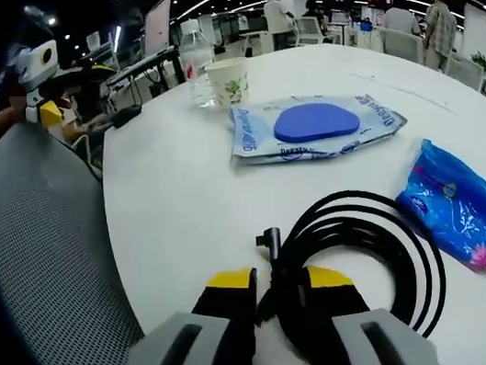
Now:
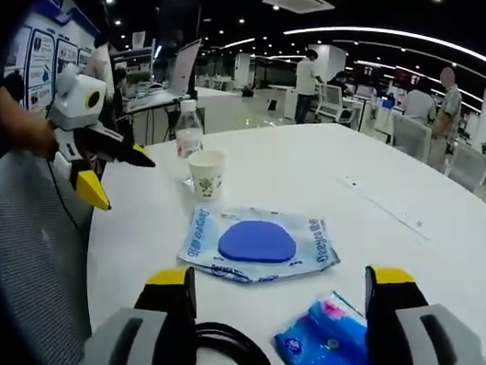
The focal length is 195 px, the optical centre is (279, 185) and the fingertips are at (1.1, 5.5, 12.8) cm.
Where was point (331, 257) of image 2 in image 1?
[397, 118]
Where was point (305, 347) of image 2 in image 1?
[429, 203]
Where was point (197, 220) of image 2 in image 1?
[240, 116]
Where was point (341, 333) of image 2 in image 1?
[456, 172]
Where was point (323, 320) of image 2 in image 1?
[438, 160]
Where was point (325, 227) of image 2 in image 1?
[374, 99]
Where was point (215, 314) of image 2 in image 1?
[312, 195]
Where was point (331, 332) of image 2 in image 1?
[446, 174]
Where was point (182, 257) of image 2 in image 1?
[239, 154]
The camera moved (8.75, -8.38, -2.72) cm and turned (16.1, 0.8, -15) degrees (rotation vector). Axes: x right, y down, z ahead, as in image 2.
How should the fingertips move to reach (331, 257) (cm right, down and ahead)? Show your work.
Match in image 1: (397, 118)
Lens distortion: too large to triangulate
Depth by eye ≈ 25.1 cm
Right of the camera ≈ 7.2 cm
Down from the camera ≈ 9.9 cm
Offset = (right, down, depth) - fingertips = (7.2, 9.9, 25.1) - (1.1, 5.5, 12.8) = (6.1, 4.4, 12.3) cm
If I closed now, would that point be between the fingertips? no
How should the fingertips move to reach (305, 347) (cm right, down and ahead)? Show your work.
Match in image 1: (429, 203)
Lens distortion: too large to triangulate
Depth by eye ≈ 14.5 cm
Right of the camera ≈ 2.6 cm
Down from the camera ≈ 16.5 cm
Offset = (right, down, depth) - fingertips = (2.6, 16.5, 14.5) - (1.1, 5.5, 12.8) = (1.5, 11.0, 1.7) cm
If I closed now, would that point be between the fingertips? no
